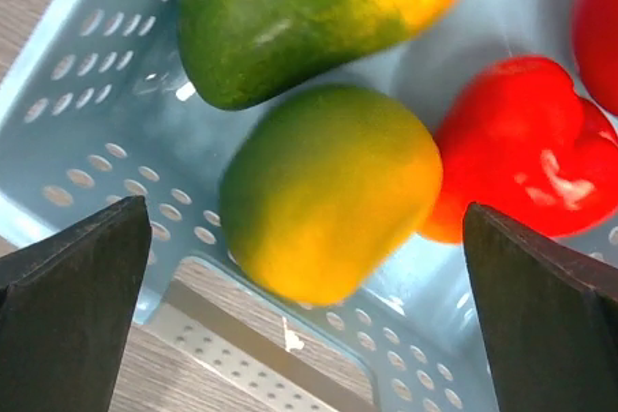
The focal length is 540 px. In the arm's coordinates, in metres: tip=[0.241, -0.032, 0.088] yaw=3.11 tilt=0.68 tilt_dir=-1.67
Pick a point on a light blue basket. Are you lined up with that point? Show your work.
Light blue basket: pixel (96, 119)
Where the gripper would land if lowered straight down: (304, 212)
Gap right in the image ~ -0.073 m
Gap up in the image ~ 0.020 m
Image right, in the arm's axes = (cos(yaw), sin(yaw)) = (cos(3.11), sin(3.11)) = (-1.000, 0.032)
Image up, in the arm's axes = (-sin(yaw), cos(yaw)) = (-0.032, -1.000)
Move = gap right * image right + gap up * image up = -0.073 * (-1.000, 0.032) + 0.020 * (-0.032, -1.000) = (0.072, -0.022) m
Goal = tip + move = (0.241, -0.032) + (0.072, -0.022) = (0.313, -0.054) m
Distance to move = sqrt(0.072**2 + (-0.022)**2) = 0.075 m
Lined up (within 0.02 m)? 0.075 >= 0.02, so no
